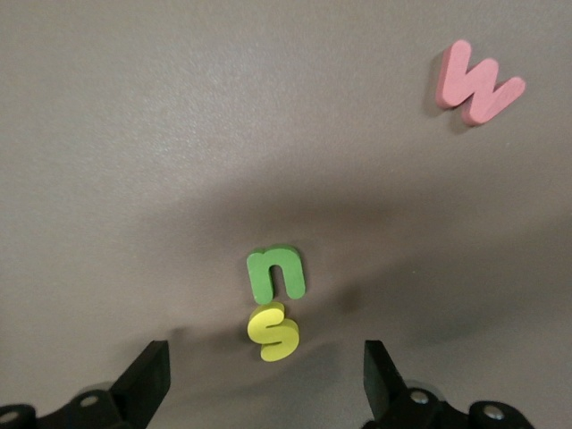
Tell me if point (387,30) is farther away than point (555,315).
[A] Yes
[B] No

[B]

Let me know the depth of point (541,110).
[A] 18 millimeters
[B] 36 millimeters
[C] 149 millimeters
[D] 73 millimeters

[C]

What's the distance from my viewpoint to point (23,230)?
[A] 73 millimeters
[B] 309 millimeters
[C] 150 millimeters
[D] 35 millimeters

[C]

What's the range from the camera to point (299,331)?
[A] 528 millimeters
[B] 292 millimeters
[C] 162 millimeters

[C]

